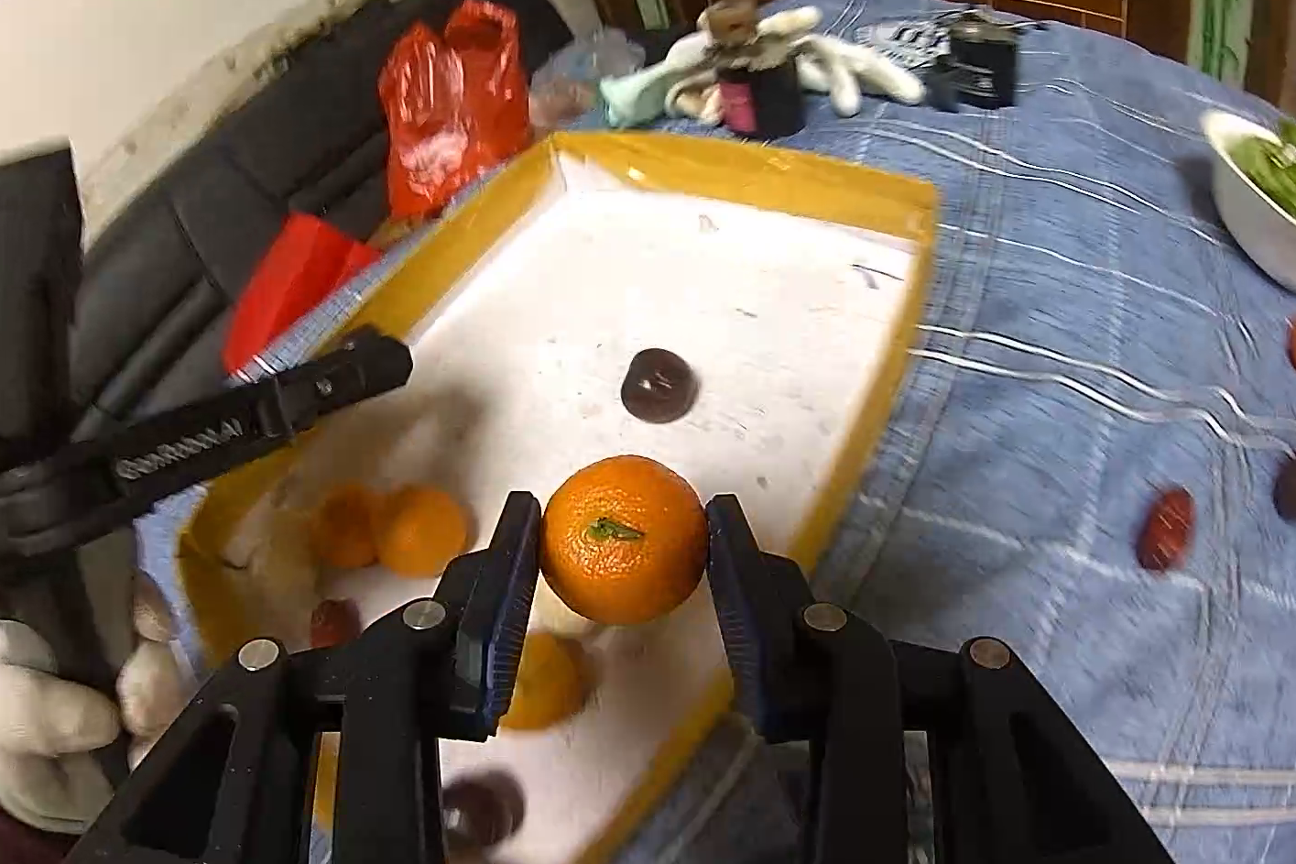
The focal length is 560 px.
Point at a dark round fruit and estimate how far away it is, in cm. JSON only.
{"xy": [658, 388], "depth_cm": 20.5}
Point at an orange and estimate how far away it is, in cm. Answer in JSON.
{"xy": [623, 546], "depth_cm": 10.3}
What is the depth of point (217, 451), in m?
0.10
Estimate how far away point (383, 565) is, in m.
0.20
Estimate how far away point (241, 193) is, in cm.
85.8
